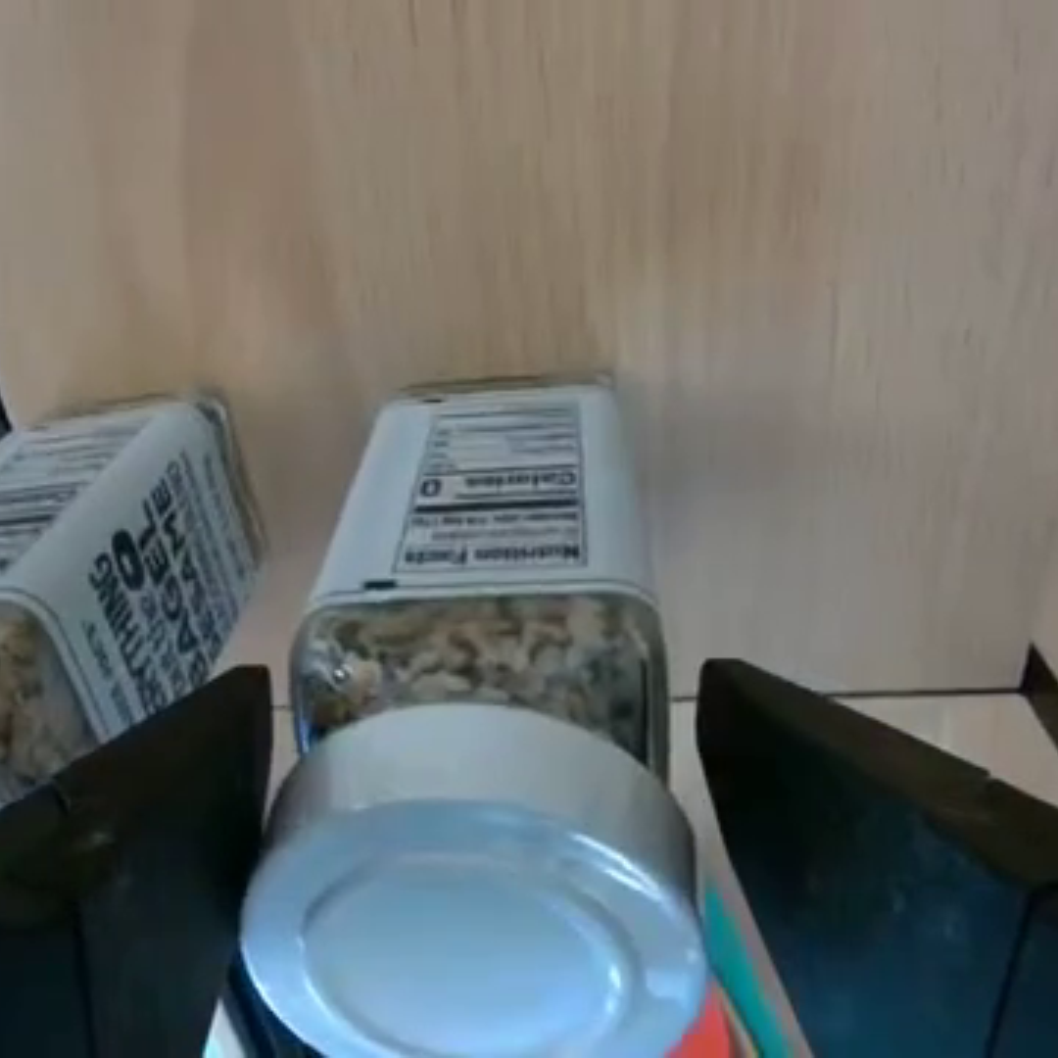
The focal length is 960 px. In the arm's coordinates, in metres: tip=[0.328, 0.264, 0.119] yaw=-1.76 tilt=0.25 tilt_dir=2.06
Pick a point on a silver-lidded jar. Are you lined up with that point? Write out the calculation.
Silver-lidded jar: pixel (471, 662)
Going straight down, the gripper lands at: (494, 701)
Gap right in the picture ≈ -0.002 m
Gap up in the picture ≈ 0.007 m
Picture right, in the arm's axes = (cos(yaw), sin(yaw)) = (cos(-1.76), sin(-1.76)) = (-0.188, -0.982)
Picture up, in the arm's axes = (-sin(yaw), cos(yaw)) = (0.982, -0.188)
Move = gap right × picture right + gap up × picture up = -0.002 × (-0.188, -0.982) + 0.007 × (0.982, -0.188) = (0.007, 0.001) m
Goal = tip + move = (0.328, 0.264) + (0.007, 0.001) = (0.335, 0.265) m
Length of the move = √(0.007² + 0.001²) = 0.007 m
Lined up (within 0.02 m)? 0.007 < 0.02, so yes
